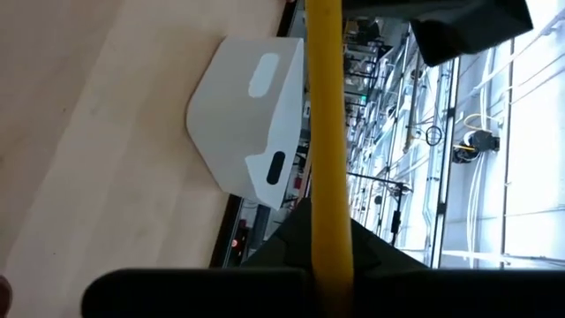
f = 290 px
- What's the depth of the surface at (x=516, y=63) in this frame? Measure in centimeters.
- The surface at (x=516, y=63) sits about 248.6 centimeters away.
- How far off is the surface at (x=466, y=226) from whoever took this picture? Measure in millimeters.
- Roughly 2474 millimeters.
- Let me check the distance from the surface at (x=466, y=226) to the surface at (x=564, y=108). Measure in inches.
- Close to 44.3 inches.
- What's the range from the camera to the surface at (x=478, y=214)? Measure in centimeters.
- 240.4 centimeters or so.
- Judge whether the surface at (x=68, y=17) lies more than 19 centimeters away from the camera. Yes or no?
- no
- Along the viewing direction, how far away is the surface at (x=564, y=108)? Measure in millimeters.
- 1979 millimeters or so.
